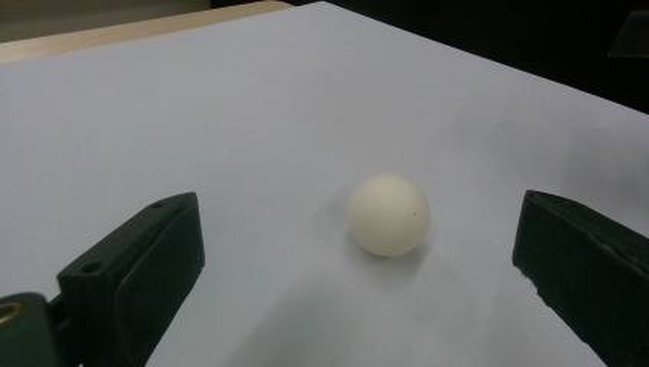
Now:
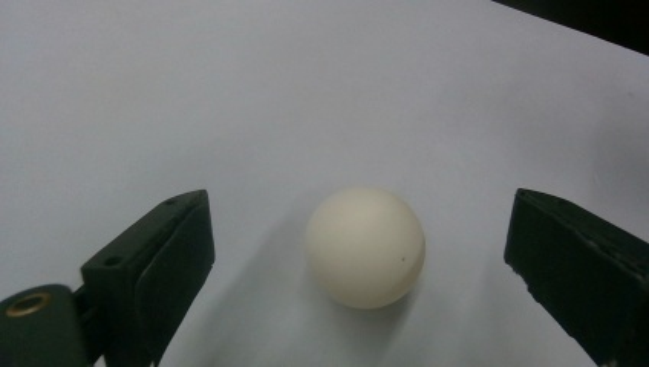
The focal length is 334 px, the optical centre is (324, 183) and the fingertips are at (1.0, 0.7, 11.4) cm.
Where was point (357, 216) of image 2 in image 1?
[384, 187]
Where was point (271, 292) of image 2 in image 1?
[316, 250]
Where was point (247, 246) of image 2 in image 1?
[296, 222]
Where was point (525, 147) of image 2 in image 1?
[510, 165]
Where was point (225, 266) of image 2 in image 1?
[273, 238]
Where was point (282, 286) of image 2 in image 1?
[324, 247]
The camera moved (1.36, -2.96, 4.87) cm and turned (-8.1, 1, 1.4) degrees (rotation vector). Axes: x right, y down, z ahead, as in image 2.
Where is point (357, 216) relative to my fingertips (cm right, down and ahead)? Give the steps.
In image 1: (384, 187)
Lens distortion: small
With the camera's turn undone = (384, 187) rotated by (8.1, -1, -1.4) degrees = (378, 138)
Parallax in y = 138 - 216 = -78 px
Pixels from centre = 138 - 183 = -45 px
Depth = (focal length · move down - pixels from centre · move ahead) / parallax = (334 · (-2.96) - (-45) · 4.87) / (-78) = (-988.64 - (-219.15)) / (-78) = -769.49 / (-78) = 9.9 cm
Right of the camera = (x - centre x) · depth / focal length = (357 - 324) · 9.9 / 334 = 1.0 cm
Down from the camera = (y - centre y) · depth / focal length = (216 - 183) · 9.9 / 334 = 1.0 cm
Offset = (right, down, depth) - fingertips = (1.0, 1.0, 9.9) - (1.0, 0.7, 11.4) = (0.0, 0.3, -1.5) cm
Would the fingertips close on that exact spot? yes
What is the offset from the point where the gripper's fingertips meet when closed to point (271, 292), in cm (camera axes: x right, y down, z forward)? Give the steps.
In image 1: (316, 250)
Lens distortion: small
With the camera's turn undone = (316, 250) rotated by (8.1, -1, -1.4) degrees = (311, 202)
Parallax in y = 202 - 292 = -90 px
Pixels from centre = 202 - 183 = 19 px
Depth = (focal length · move down - pixels from centre · move ahead) / parallax = (334 · (-2.96) - 19 · 4.87) / (-90) = (-988.64 - 92.53) / (-90) = -1081.17 / (-90) = 12.0 cm
Right of the camera = (x - centre x) · depth / focal length = (271 - 324) · 12.0 / 334 = -1.9 cm
Down from the camera = (y - centre y) · depth / focal length = (292 - 183) · 12.0 / 334 = 3.9 cm
Offset = (right, down, depth) - fingertips = (-1.9, 3.9, 12.0) - (1.0, 0.7, 11.4) = (-2.9, 3.2, 0.6) cm
Would the fingertips close on that exact spot? no
